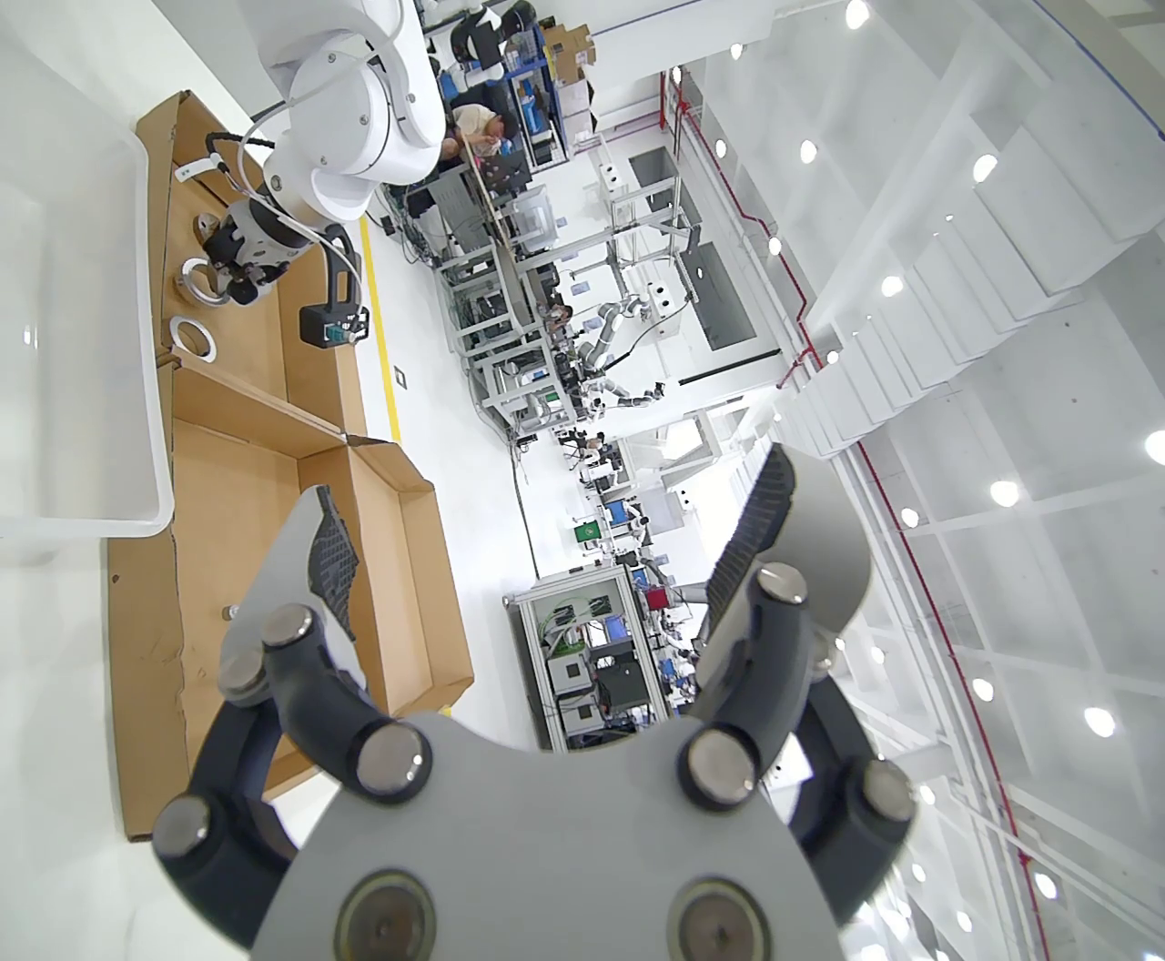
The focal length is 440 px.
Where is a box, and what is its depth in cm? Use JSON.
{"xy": [568, 48], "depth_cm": 349.8}
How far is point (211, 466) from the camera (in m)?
0.40
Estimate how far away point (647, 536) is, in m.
6.03
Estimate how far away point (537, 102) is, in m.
3.90
